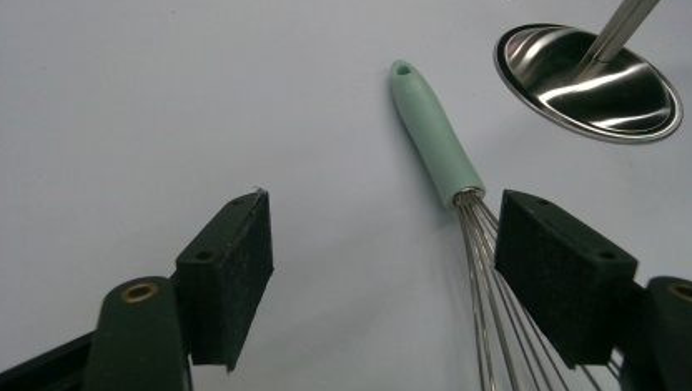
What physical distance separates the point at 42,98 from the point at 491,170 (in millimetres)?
279

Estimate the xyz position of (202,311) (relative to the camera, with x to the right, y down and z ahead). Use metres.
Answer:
(-0.028, 0.023, 0.069)

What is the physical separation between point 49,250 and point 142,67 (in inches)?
5.39

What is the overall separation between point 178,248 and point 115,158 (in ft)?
0.231

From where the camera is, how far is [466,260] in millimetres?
185

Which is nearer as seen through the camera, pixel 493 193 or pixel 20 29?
pixel 493 193

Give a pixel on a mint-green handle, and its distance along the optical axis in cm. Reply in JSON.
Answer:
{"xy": [433, 137], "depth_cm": 20.1}

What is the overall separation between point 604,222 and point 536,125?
80 mm

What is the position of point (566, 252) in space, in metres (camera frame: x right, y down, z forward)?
(0.046, 0.012, 0.075)

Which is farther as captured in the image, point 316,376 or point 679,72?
point 679,72

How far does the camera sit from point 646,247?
202 mm

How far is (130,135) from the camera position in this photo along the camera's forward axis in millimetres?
208

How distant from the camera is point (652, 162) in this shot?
0.800ft

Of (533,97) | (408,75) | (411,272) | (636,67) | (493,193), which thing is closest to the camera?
(411,272)

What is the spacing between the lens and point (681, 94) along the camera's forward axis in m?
0.294

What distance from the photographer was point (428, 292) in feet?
0.569

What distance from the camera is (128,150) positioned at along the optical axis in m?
0.202

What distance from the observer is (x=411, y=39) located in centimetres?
29.9
